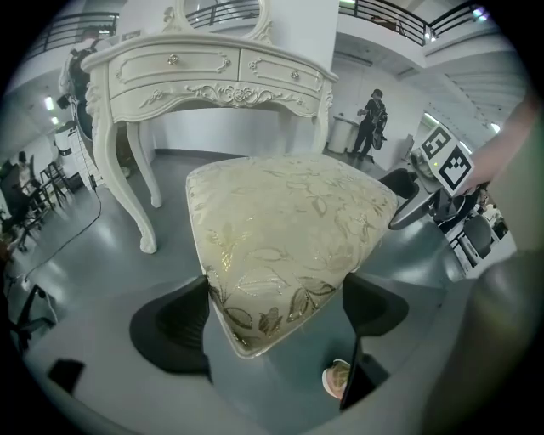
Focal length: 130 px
the spot at pixel <240, 132> vs the spot at pixel <209, 324> closest	spot at pixel <209, 324>
the spot at pixel <222, 121> range from camera (centimeters)	107
depth of the spot at pixel <217, 99> (centimeters)	31
depth to the spot at pixel <263, 322> (centimeters)	6
the spot at pixel <192, 252> camera range (centimeters)	51
